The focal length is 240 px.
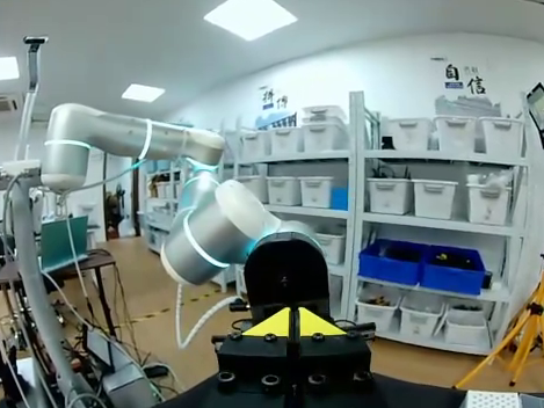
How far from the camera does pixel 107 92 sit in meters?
3.042

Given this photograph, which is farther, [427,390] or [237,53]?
[237,53]

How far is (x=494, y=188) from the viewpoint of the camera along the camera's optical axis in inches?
36.10

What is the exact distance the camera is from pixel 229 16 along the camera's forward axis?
1.651 m

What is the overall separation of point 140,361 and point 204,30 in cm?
284.4

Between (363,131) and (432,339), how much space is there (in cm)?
149.1

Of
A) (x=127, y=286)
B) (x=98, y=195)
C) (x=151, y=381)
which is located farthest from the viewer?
(x=98, y=195)

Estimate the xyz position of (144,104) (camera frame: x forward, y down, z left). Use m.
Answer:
(3.883, -1.877, 2.417)

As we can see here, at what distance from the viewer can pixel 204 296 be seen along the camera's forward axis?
7.703 ft

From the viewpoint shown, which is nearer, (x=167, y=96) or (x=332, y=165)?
(x=332, y=165)

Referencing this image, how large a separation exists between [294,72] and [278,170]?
115.1 cm

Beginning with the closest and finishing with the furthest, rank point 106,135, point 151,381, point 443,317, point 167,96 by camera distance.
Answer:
point 106,135 < point 151,381 < point 443,317 < point 167,96

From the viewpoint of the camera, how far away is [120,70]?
2453 millimetres

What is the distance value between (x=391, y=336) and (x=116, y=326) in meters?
2.170

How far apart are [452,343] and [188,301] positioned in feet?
7.632

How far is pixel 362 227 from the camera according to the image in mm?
1558

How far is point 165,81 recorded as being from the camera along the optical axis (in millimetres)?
3058

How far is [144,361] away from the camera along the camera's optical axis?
1.223 meters

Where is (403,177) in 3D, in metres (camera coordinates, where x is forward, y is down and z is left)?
(1.689, -0.217, -1.001)

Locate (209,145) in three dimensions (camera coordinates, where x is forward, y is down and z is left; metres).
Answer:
(0.653, -0.163, 0.175)

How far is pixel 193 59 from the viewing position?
2526mm

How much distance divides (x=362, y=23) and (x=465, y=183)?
5.339 ft

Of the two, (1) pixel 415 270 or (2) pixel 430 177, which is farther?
(2) pixel 430 177
